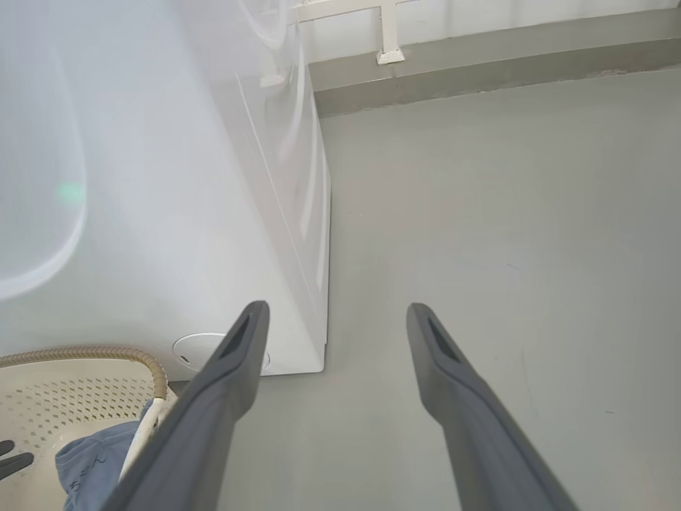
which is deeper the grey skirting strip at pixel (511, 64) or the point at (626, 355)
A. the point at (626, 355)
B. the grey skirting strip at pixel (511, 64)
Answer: B
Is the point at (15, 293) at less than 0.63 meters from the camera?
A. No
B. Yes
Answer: B
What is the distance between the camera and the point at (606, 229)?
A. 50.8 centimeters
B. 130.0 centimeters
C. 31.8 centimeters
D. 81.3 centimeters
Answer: A
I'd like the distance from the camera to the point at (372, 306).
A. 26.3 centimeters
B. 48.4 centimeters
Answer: B
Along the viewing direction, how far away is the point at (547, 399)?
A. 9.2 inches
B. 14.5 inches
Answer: B
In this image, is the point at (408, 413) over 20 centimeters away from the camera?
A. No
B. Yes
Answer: B
